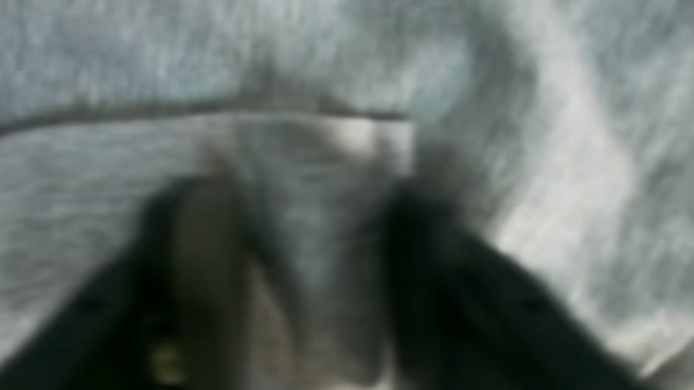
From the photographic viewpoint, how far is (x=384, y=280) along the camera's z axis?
0.344ft

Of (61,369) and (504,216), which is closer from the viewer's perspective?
(61,369)

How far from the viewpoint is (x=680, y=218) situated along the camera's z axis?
108mm

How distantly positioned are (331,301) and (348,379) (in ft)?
0.050

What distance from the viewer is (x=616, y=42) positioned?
0.111 metres

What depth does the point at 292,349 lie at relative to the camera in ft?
0.351

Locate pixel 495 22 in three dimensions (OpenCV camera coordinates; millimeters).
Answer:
(28, -32, 114)

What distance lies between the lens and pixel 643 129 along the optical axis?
11.0 centimetres

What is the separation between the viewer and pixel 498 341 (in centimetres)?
7.5

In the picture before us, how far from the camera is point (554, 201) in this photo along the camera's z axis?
11.1cm

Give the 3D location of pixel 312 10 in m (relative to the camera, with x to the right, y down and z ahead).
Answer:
(-0.007, -0.037, 0.121)

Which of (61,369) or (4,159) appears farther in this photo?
(4,159)

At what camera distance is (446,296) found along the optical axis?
88 mm

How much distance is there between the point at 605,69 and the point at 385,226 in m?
0.050

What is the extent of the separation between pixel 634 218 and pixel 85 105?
0.115 m

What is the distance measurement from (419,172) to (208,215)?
0.132 ft
